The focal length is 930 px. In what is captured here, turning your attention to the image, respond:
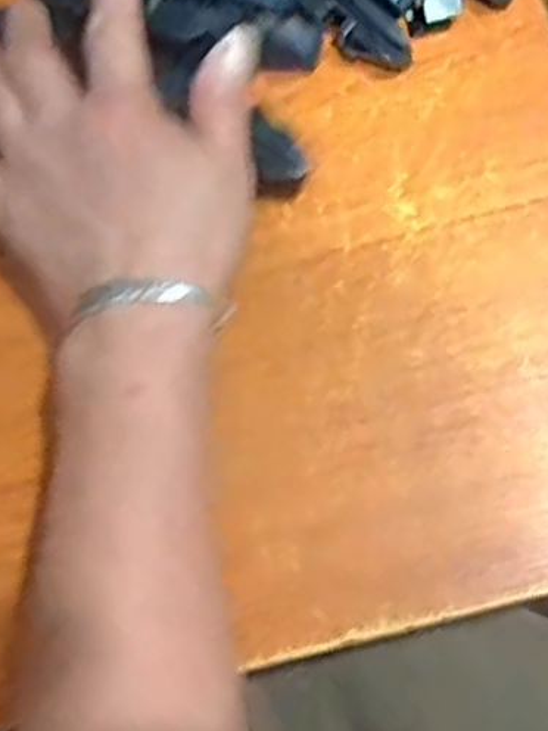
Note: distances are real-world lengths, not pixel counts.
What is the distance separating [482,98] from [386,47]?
0.157ft

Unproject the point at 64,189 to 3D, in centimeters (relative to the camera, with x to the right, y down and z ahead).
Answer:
(-7.8, -6.5, 35.7)

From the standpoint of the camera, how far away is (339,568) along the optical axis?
1.194 feet

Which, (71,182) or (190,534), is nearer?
(190,534)

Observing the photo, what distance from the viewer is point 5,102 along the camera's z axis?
0.388 m

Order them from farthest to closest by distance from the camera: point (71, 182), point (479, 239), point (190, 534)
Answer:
point (479, 239) → point (71, 182) → point (190, 534)

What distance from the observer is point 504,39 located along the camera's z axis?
0.424 m

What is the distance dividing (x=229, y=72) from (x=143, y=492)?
16.8 centimetres

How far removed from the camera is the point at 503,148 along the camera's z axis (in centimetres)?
40.6

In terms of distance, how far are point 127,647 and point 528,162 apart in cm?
26.0

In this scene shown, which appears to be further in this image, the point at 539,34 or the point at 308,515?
the point at 539,34

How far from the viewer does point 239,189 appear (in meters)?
0.352

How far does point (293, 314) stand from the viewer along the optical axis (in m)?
0.393

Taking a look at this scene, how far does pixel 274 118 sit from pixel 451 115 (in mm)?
78

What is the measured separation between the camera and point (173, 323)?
1.093ft

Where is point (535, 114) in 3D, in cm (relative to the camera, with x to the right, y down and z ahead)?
(11.5, -11.0, 41.0)

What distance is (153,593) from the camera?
0.298 meters

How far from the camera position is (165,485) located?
1.031 ft

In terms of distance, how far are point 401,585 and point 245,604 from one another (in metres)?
0.061

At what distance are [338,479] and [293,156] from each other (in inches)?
5.35

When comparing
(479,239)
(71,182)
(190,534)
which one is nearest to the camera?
(190,534)

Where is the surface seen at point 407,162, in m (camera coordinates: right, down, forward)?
(0.058, -0.088, 0.409)
